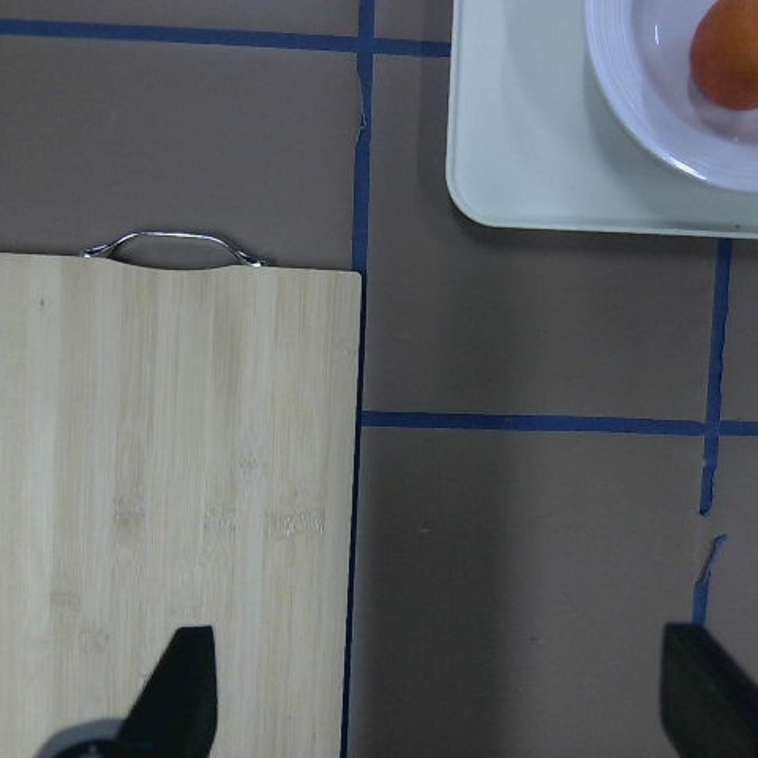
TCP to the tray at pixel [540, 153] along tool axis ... 0.33 m.
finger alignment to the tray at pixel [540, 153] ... Right by 0.09 m, then up by 0.17 m.
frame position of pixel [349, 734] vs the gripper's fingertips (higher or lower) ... Lower.
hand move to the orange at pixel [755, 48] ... Right by 0.20 m, then up by 0.21 m, then forward by 0.27 m.
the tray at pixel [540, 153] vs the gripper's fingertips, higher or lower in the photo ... Higher.
